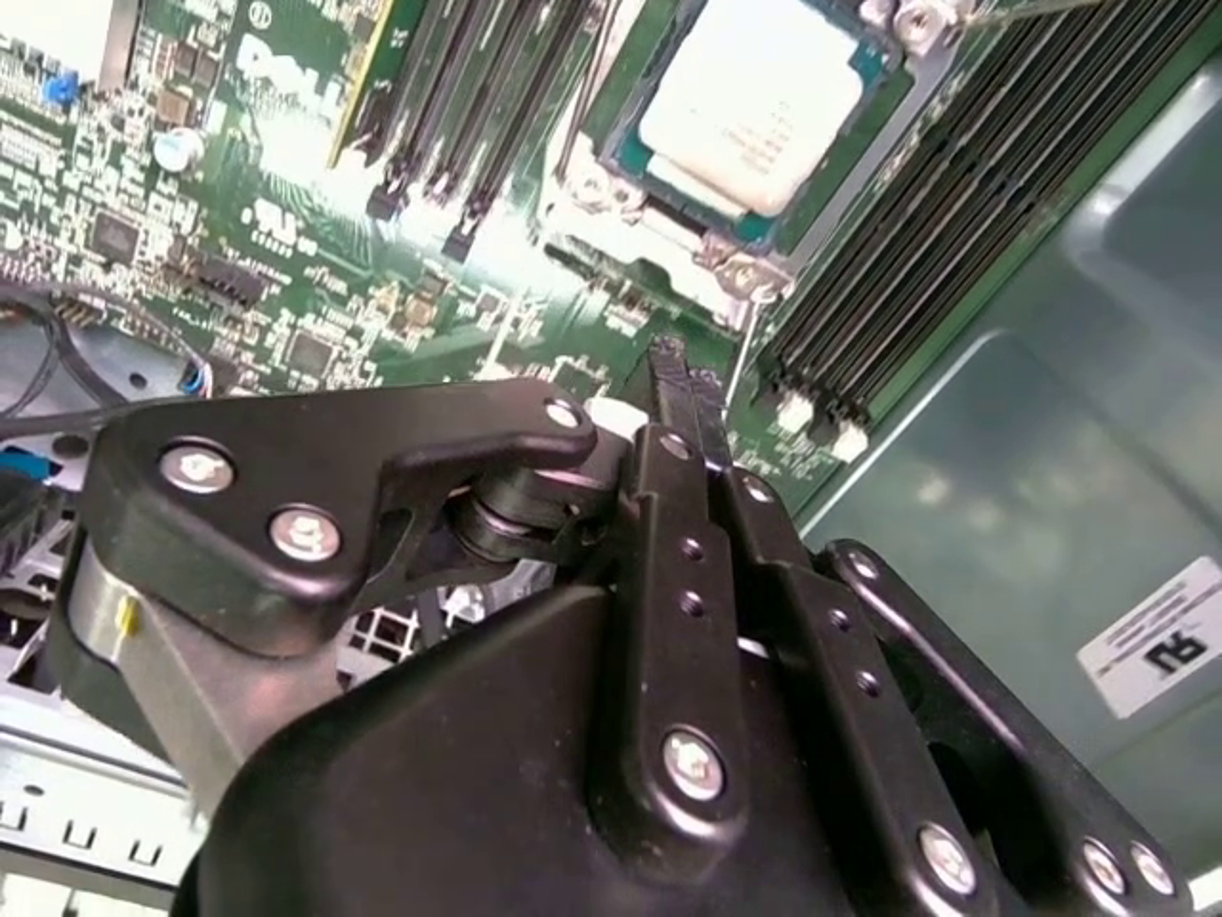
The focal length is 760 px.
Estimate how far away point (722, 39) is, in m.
0.173
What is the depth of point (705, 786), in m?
0.061
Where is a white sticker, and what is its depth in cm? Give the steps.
Position in the image: (1156, 640)
Opposite edges: (1139, 605), (1192, 672)
Size in pixels = √((1192 − 1139)² + (672 − 605)²) = 85 px
Real size ≈ 1.5 cm
Distance from the camera = focal length × real size ÷ size in pixels = 760 × 1.5 ÷ 85 = 13.4 cm
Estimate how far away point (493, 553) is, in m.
0.110
